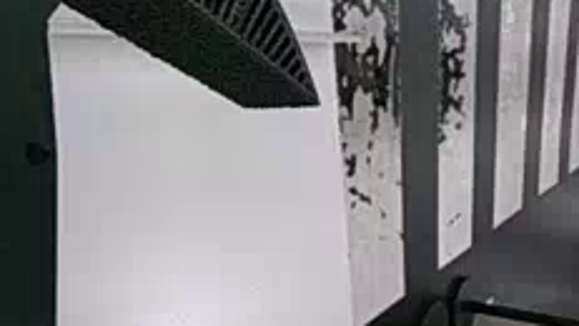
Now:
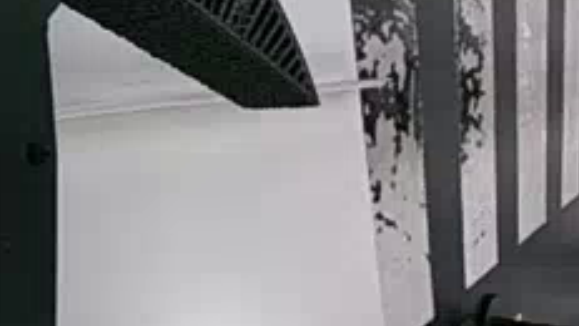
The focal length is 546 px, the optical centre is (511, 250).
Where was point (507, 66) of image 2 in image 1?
[490, 49]
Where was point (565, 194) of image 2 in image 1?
[542, 182]
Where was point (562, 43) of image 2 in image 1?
[546, 31]
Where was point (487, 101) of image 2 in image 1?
[468, 82]
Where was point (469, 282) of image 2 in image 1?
[442, 263]
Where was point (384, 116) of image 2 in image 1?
[362, 90]
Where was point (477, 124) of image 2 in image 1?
[457, 105]
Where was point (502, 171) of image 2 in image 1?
[480, 155]
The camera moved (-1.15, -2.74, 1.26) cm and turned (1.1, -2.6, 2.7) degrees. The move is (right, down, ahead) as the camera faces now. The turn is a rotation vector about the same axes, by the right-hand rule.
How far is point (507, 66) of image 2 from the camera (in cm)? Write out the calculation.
Same point in image 1: (490, 49)
Lens distortion: small
With the camera's turn undone = (490, 49) rotated by (-1.1, 2.6, -2.7) degrees = (506, 62)
Disparity in y = 62 - 66 = -4 px, too small to triangulate
Estimated depth: about 287.5 cm
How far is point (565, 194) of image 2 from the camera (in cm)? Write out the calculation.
Same point in image 1: (542, 182)
Lens distortion: small
With the camera's turn undone = (542, 182) rotated by (-1.1, 2.6, -2.7) degrees = (564, 190)
Disparity in y = 190 - 194 = -4 px, too small to triangulate
Estimated depth: about 424.9 cm
